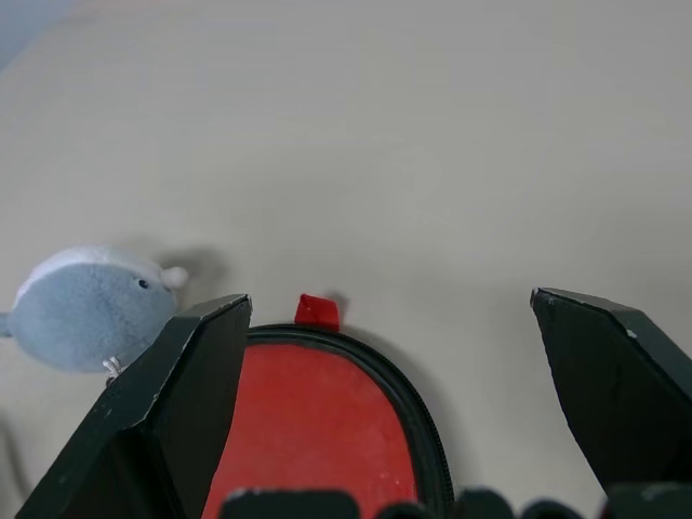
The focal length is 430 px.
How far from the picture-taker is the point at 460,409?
191 mm

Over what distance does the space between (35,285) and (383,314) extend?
17.3 cm

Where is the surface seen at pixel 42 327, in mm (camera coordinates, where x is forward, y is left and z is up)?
(206, 145, -33)

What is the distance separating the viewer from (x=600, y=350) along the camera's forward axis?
77 mm

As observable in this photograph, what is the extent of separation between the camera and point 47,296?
0.205 m

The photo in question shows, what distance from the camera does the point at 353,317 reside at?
0.229 metres

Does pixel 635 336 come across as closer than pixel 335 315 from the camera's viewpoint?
Yes

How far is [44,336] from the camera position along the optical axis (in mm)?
206

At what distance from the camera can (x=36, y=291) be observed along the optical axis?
20.5 centimetres

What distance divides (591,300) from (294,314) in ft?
0.562

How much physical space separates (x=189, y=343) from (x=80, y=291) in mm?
168

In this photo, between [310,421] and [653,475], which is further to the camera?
[310,421]

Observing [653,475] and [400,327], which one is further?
[400,327]

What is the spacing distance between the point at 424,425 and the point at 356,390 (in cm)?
3.5

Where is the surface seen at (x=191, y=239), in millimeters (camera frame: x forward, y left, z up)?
(289, 101, 14)

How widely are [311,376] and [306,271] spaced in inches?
2.66

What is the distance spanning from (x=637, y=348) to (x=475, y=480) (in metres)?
0.133

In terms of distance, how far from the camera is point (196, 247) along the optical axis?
0.284 m

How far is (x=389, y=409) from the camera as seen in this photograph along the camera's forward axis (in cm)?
19.1

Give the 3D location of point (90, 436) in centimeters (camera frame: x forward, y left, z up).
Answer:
(5.7, 3.4, -2.4)

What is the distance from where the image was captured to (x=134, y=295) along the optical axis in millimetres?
214
